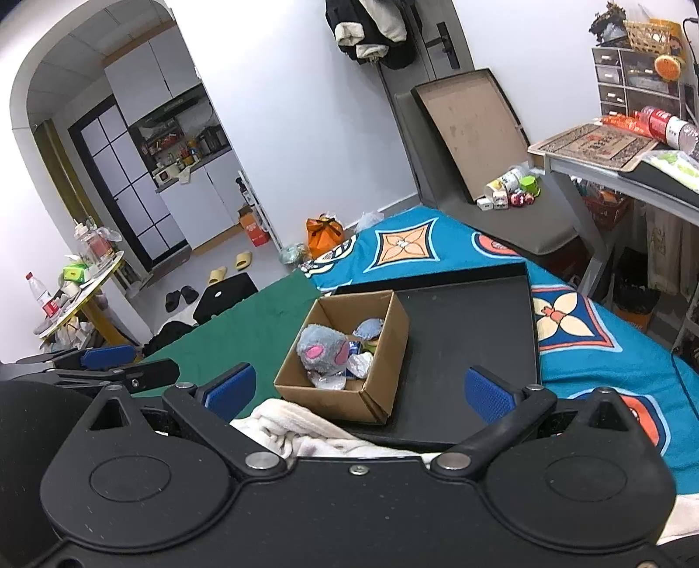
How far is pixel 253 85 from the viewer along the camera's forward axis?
1371mm

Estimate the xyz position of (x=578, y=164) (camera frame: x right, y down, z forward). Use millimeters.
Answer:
(340, -191, 397)

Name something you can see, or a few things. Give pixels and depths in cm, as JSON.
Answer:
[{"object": "cream fleece cloth", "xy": [302, 431], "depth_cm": 41.5}, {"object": "brown cardboard box", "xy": [350, 400], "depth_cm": 40.8}, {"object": "black tray", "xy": [472, 332], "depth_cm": 52.6}, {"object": "round side table", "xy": [86, 292], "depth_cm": 88.2}, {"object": "grey plush toy", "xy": [321, 348], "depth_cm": 47.8}]

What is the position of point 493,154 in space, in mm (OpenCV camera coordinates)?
(442, -438, 948)

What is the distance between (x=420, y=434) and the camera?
0.42 meters

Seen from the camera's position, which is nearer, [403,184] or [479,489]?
[479,489]

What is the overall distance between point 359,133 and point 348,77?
0.34 m

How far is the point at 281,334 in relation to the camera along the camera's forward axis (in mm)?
728

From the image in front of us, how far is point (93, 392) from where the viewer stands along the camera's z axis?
0.440ft

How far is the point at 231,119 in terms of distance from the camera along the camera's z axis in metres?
1.42

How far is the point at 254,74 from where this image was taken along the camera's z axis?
134.3 cm

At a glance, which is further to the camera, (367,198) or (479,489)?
(367,198)

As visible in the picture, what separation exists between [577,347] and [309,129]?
1.62m

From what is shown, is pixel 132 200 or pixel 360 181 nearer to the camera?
pixel 360 181

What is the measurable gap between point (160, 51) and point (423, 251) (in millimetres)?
2917

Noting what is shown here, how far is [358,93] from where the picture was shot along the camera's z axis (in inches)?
62.41

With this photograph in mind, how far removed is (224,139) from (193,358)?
2.54 m

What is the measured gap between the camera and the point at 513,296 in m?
0.54
